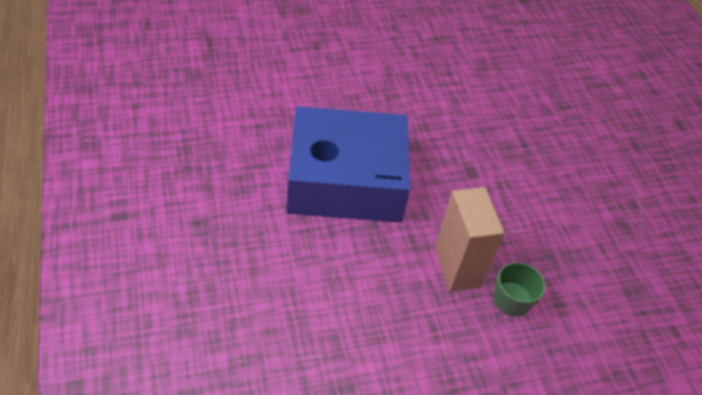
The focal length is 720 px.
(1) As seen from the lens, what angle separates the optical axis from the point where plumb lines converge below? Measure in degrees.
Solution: 39
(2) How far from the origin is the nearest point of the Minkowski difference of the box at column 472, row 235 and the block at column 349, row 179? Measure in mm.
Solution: 45
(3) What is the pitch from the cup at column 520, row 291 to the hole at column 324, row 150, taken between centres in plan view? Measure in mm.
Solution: 243
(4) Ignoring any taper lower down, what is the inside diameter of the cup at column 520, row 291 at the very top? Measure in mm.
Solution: 44
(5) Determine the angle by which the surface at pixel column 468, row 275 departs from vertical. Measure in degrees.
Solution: 0
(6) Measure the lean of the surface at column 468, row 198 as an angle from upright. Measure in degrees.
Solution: 90
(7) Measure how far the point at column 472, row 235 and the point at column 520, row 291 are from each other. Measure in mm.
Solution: 117
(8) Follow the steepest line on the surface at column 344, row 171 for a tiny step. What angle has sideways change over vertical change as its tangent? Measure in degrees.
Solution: 90
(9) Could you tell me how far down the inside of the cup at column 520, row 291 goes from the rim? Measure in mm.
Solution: 31
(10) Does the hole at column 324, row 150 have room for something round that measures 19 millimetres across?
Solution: Yes
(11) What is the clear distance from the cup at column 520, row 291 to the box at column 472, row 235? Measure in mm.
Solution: 10
